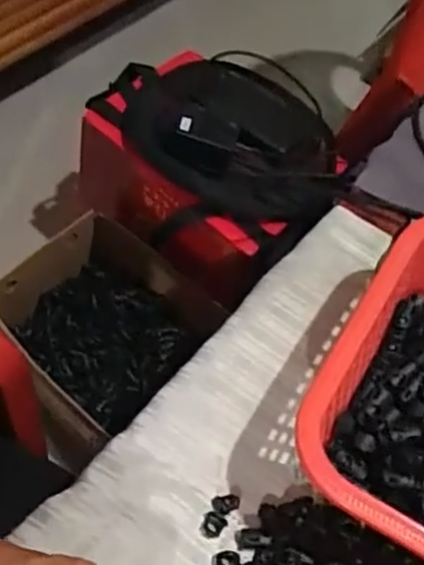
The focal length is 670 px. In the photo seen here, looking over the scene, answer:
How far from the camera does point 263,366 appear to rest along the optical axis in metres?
0.466

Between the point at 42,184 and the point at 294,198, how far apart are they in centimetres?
46.4

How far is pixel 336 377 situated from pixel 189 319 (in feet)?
1.725

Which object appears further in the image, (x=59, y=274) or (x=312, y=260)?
(x=59, y=274)

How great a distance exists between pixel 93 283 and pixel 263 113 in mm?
329

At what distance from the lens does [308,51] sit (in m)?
1.337

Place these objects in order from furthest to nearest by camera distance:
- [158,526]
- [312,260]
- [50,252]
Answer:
[50,252], [312,260], [158,526]

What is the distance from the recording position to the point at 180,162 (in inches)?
30.93

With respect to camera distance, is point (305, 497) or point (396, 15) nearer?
point (305, 497)

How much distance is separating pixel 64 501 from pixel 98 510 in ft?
0.071

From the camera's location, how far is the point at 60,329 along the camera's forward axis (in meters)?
0.891

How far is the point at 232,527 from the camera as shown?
1.326 ft

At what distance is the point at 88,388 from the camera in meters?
0.865

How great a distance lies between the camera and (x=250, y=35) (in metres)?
1.323

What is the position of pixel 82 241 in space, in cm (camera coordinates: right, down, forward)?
(-18.4, -5.8, 92.9)

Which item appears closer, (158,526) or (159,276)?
(158,526)

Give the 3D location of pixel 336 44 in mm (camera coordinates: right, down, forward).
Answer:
(231, -454, 1323)

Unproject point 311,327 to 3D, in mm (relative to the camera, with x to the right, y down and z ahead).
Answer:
(68, 32, 486)

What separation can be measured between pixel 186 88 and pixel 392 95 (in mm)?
269

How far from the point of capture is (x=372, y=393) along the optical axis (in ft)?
1.446

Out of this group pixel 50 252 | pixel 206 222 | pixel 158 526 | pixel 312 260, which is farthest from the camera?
pixel 50 252

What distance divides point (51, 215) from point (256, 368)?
688 mm

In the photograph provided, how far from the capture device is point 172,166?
0.785 m
